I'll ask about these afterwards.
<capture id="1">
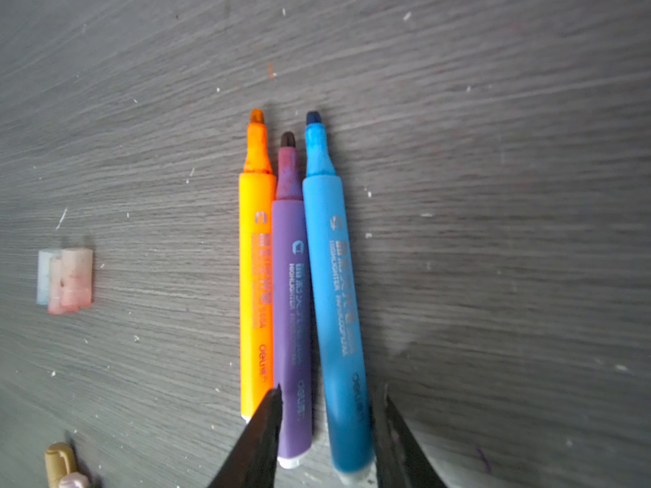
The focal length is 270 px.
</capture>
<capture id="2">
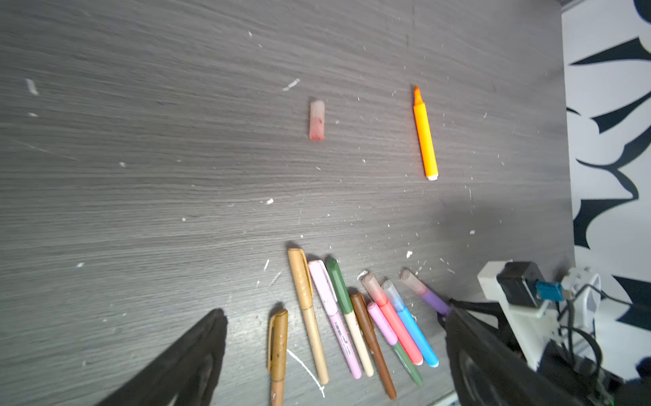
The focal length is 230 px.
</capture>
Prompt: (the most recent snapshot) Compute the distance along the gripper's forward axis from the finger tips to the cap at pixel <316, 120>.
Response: 7.2 inches forward.

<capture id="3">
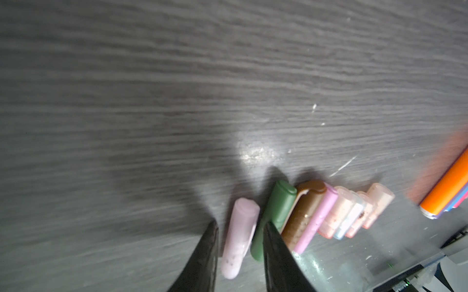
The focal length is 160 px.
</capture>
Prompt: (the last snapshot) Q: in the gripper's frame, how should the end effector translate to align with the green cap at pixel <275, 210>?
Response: That's 0.8 inches right and 0.5 inches up.

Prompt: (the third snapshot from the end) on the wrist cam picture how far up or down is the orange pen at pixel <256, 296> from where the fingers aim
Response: Shift 0.9 inches up to line up.

